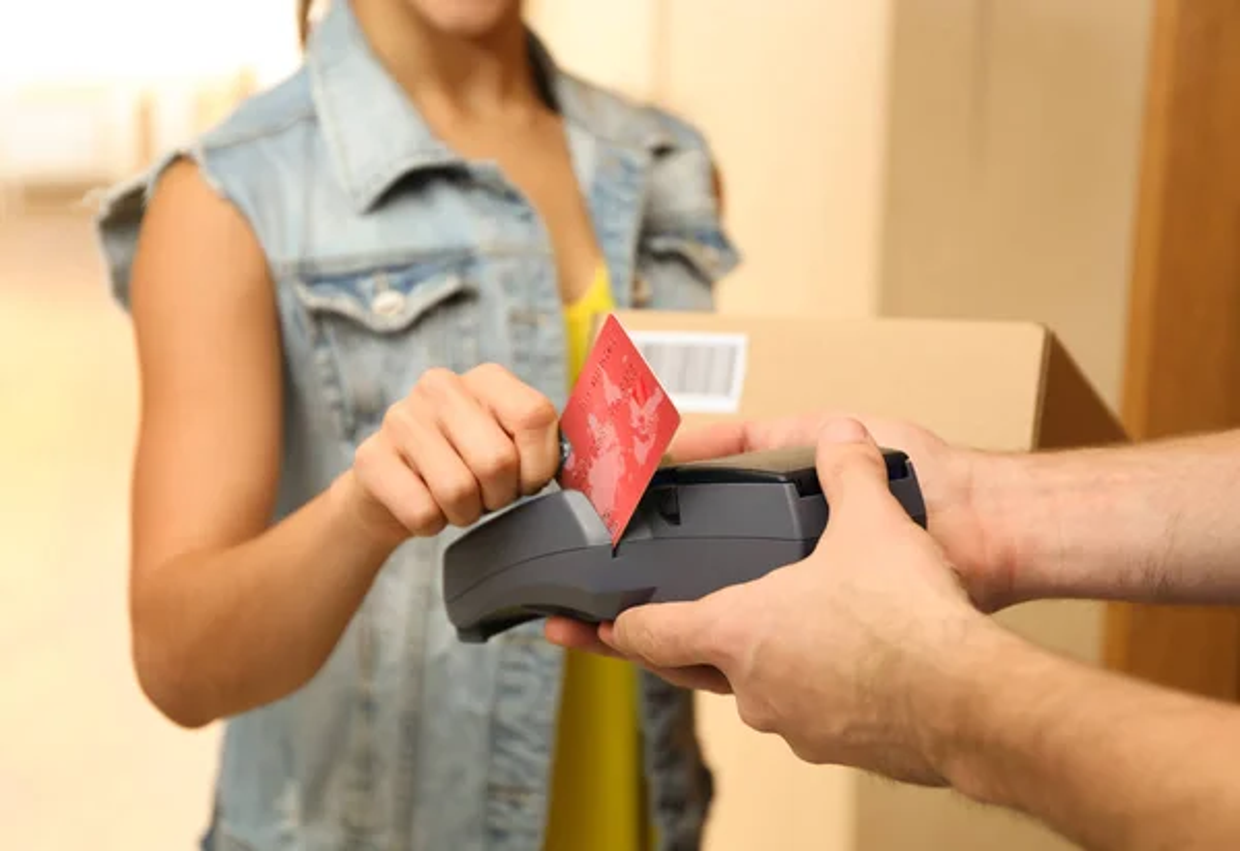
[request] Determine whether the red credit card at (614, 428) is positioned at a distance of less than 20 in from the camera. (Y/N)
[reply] N
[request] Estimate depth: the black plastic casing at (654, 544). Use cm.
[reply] 70.3 cm, roughly.
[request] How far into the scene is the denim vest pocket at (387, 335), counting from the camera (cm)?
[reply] Approximately 92.6 cm.
